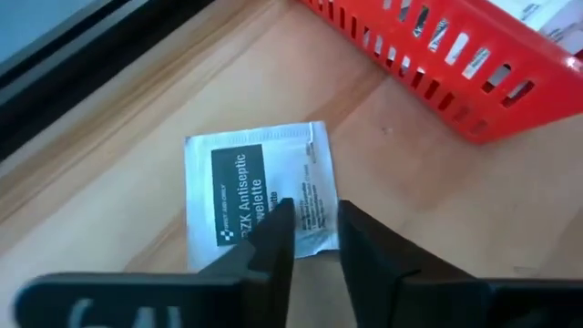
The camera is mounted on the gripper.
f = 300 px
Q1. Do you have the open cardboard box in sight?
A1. Nope.

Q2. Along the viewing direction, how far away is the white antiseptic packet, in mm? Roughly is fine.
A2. 105

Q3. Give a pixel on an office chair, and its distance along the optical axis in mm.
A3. No office chair in this image.

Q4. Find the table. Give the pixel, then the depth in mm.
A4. (419, 182), 103 mm

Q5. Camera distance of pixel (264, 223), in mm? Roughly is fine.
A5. 84

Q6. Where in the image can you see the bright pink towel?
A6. Can't see any bright pink towel.

